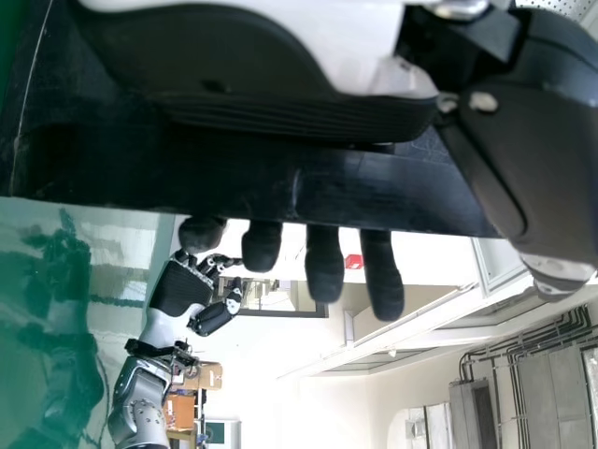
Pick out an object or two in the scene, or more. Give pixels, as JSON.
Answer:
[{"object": "dark bar", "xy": [280, 183]}]

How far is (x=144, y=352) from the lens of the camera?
38.1 centimetres

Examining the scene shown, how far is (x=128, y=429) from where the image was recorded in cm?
28.9

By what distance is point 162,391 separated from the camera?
369 mm
